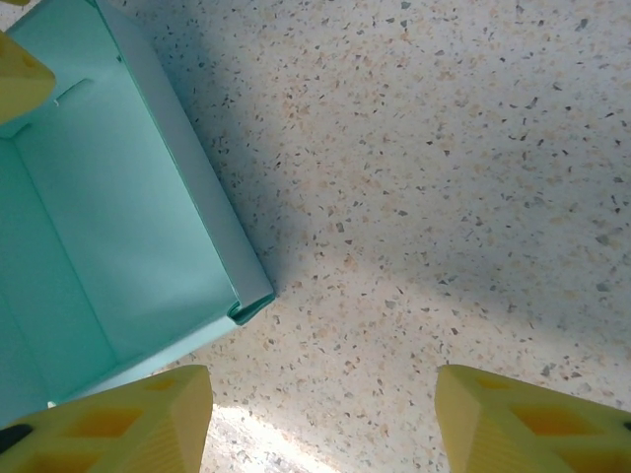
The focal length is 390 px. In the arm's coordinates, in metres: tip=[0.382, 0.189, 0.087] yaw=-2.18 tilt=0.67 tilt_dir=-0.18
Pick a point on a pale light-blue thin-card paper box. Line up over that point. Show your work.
Pale light-blue thin-card paper box: at (130, 266)
Spot straight below the gripper: (377, 345)
Error right in the picture ≈ -0.131 m
Error up in the picture ≈ 0.037 m
Picture right, in the arm's axes = (cos(yaw), sin(yaw)) = (cos(-2.18), sin(-2.18)) = (-0.572, -0.820)
Picture up, in the arm's axes = (-sin(yaw), cos(yaw)) = (0.820, -0.572)
Move = error right × picture right + error up × picture up = -0.131 × (-0.572, -0.820) + 0.037 × (0.820, -0.572) = (0.105, 0.086) m
New position = tip + move = (0.382, 0.189) + (0.105, 0.086) = (0.487, 0.275) m
Distance to move = √(0.105² + 0.086²) = 0.136 m
Lined up already (within 0.02 m)? 0.136 ≥ 0.02, so no
